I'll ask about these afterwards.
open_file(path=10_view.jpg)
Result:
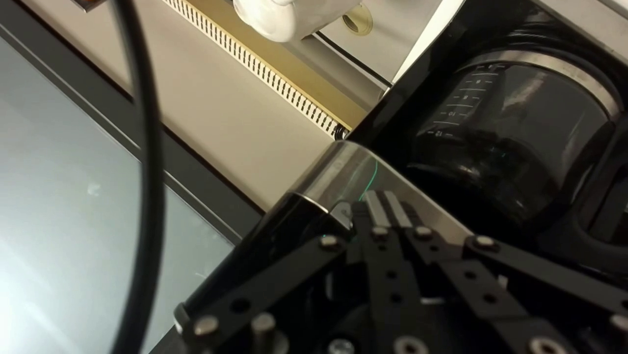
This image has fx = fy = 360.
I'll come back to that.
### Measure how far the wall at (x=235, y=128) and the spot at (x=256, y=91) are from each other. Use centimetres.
9.3 centimeters

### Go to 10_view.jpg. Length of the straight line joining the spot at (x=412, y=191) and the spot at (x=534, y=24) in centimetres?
18.5 centimeters

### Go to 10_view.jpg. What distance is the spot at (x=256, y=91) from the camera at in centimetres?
73.7 centimeters

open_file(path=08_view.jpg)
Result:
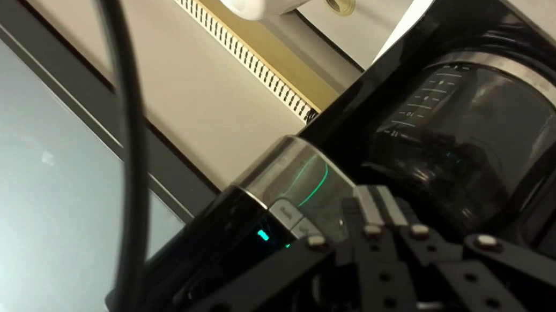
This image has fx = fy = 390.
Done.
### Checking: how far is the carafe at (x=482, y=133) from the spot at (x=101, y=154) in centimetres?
74.1 centimeters

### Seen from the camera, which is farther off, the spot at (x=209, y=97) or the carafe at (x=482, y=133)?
The spot at (x=209, y=97)

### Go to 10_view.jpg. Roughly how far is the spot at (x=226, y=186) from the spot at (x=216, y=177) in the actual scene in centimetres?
2.6 centimeters

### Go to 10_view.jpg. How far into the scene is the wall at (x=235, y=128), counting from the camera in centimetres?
70.5 centimeters

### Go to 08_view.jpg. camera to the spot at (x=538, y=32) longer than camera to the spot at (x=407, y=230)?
Yes

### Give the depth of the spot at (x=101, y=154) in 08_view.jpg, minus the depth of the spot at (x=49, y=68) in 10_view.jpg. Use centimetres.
12.6 centimeters

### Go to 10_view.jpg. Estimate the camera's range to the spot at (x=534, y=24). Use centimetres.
27.7 centimeters

